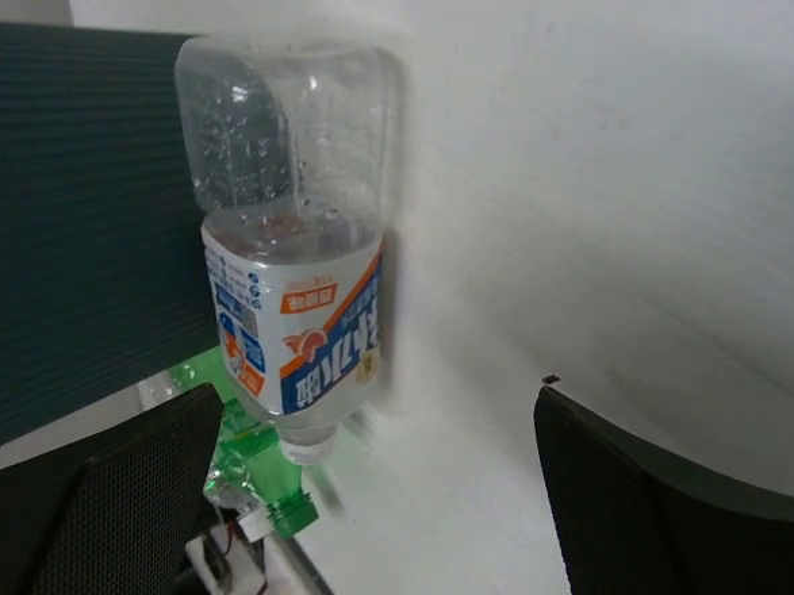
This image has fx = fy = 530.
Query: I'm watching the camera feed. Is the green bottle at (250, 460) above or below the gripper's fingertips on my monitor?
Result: below
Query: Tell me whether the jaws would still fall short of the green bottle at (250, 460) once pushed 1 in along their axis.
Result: yep
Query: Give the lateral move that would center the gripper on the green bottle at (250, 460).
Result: 3.6 in to the left
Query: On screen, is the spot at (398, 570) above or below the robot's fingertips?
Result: below
